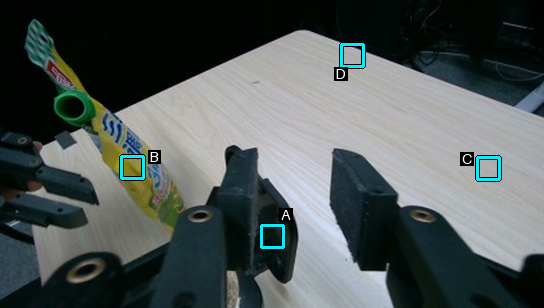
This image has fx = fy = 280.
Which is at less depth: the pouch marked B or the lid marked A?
The lid
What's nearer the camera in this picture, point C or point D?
Point C
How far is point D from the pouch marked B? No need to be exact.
47 centimetres
